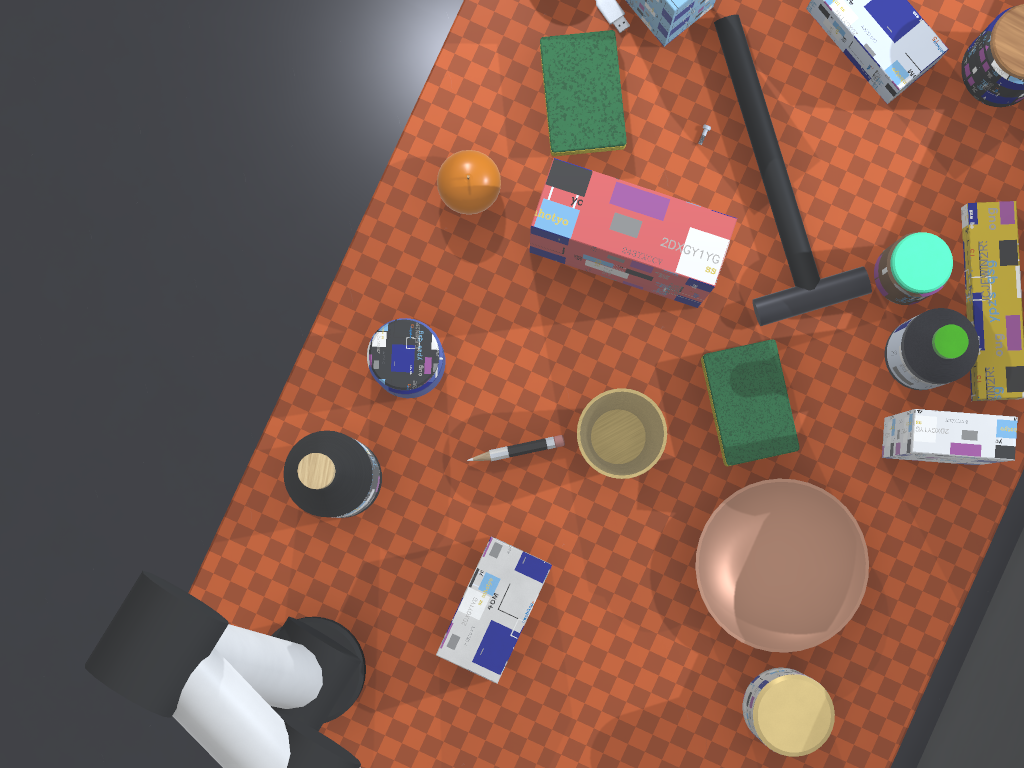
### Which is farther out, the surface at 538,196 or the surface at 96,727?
The surface at 96,727.

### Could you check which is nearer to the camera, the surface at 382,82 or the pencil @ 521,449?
The pencil @ 521,449.

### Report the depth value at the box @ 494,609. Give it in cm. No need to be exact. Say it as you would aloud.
Two hundred twenty-one centimetres.

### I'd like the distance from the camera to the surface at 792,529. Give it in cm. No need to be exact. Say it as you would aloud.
Two hundred twenty-nine centimetres.

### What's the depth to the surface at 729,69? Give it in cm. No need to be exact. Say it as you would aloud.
Two hundred thirty centimetres.

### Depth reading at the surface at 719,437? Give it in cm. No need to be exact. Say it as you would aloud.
Two hundred twenty-eight centimetres.

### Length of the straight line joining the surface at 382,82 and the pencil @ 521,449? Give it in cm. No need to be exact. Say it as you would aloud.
One hundred six centimetres.

